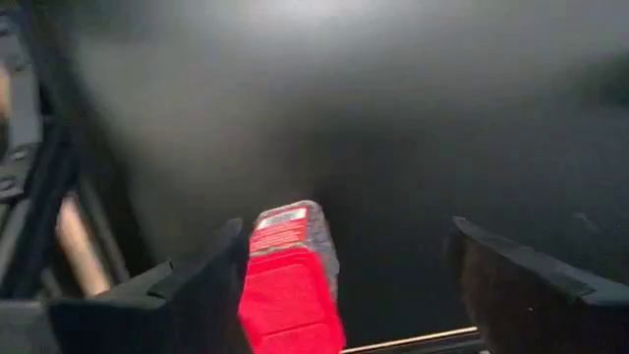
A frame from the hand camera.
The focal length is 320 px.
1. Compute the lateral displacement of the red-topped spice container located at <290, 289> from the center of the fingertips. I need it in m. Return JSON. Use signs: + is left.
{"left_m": 0.024}
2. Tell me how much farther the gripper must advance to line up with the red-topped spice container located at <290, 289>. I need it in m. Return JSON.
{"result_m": 0.039}
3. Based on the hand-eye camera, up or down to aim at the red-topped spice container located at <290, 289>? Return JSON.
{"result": "down"}
